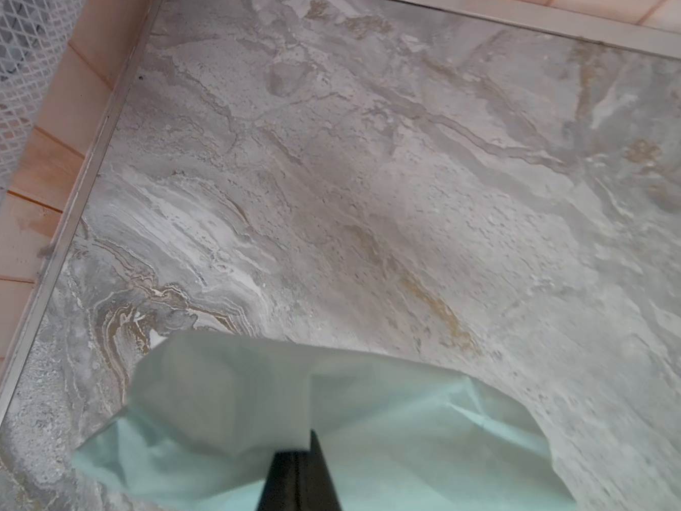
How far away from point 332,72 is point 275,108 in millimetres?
53

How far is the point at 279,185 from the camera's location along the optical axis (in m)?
0.263

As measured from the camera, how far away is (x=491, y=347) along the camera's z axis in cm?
25.2

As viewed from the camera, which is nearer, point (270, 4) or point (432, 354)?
point (432, 354)

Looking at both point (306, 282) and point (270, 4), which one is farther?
point (270, 4)

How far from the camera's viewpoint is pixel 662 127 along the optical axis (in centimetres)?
27.7

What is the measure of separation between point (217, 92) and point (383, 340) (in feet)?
0.746

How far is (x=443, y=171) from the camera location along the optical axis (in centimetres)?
26.8

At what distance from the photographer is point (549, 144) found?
27.3 centimetres

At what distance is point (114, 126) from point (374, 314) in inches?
10.16

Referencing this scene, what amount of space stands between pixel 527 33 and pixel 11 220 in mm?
425

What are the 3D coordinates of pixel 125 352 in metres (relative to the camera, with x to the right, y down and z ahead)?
(-0.165, 0.069, 0.242)

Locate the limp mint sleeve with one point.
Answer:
(400, 443)

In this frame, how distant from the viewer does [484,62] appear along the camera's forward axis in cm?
28.1

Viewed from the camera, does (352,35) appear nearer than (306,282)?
No

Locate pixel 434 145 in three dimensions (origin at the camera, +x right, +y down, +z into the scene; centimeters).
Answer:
(6.9, -7.8, 27.1)

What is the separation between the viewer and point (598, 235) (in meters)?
0.265

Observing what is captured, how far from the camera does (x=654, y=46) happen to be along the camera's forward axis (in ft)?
0.940
